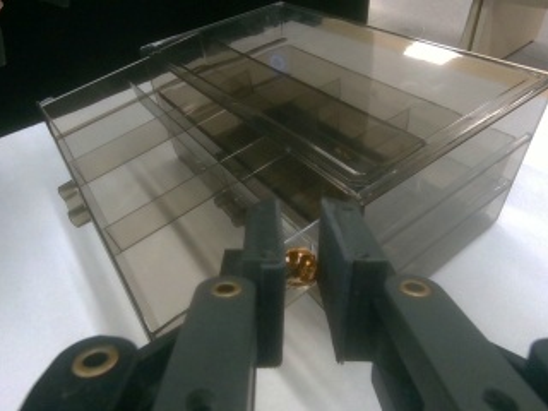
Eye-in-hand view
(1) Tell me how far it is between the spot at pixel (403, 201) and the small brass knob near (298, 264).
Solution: About 81 mm.
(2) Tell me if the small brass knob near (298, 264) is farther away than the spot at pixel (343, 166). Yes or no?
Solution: No.
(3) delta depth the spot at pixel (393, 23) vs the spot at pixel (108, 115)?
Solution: About 1632 mm.
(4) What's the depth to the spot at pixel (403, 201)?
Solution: About 153 mm.
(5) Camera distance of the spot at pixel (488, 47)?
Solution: About 1656 mm.
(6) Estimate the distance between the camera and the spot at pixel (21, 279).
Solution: About 262 mm.
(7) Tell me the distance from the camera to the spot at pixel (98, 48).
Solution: About 919 mm.
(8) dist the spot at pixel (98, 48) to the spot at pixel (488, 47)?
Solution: About 1605 mm.
